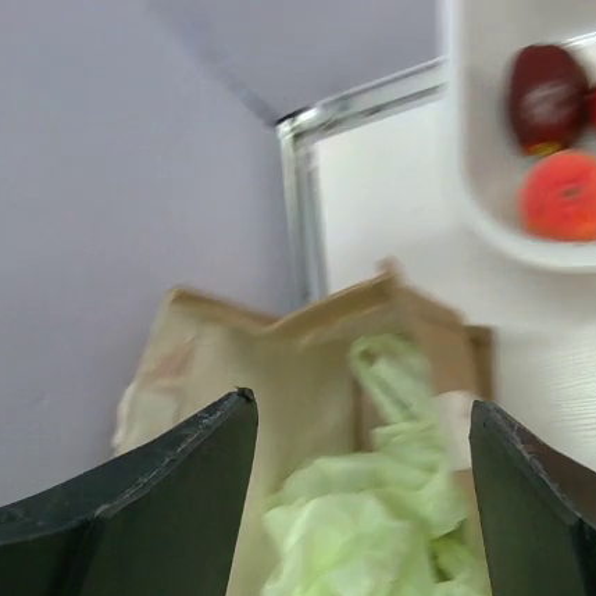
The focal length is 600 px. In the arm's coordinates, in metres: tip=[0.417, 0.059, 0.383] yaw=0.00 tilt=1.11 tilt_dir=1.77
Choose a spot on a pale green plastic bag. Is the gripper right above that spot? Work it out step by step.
Pale green plastic bag: pixel (373, 584)
Spot straight below the gripper: (549, 441)
Offset right in the image ≈ -0.087 m
Offset up in the image ≈ -0.088 m
Image right, in the arm's axes = (cos(yaw), sin(yaw)) = (cos(0.00), sin(0.00)) = (1.000, 0.000)
Image up, in the arm's axes = (-sin(yaw), cos(yaw)) = (0.000, 1.000)
Move = offset right × image right + offset up × image up = -0.087 × (1.000, 0.000) + (-0.088) × (0.000, 1.000) = (-0.087, -0.088) m
Goal = tip + move = (0.417, 0.059) + (-0.087, -0.088) = (0.330, -0.029) m
Length of the move = √((-0.087)² + (-0.088)²) = 0.124 m
Lined up (within 0.02 m)? 0.124 ≥ 0.02, so no
